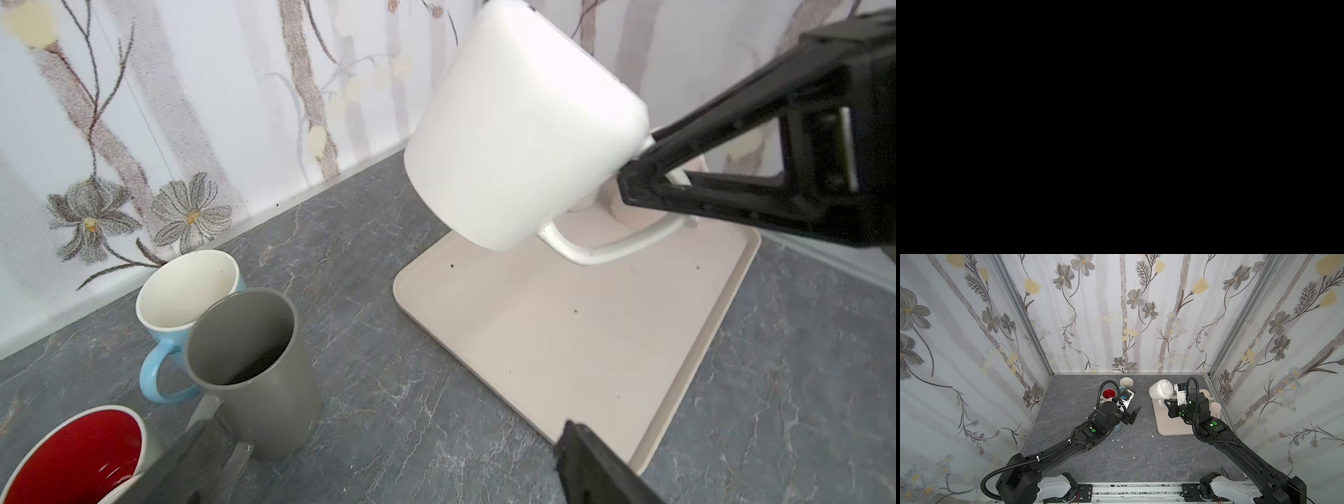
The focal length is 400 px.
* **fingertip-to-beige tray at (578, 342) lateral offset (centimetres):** right 19
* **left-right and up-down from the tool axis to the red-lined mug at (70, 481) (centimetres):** left 22; down 20
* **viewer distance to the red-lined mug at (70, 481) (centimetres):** 28
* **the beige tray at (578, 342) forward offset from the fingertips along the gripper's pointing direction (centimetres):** 23
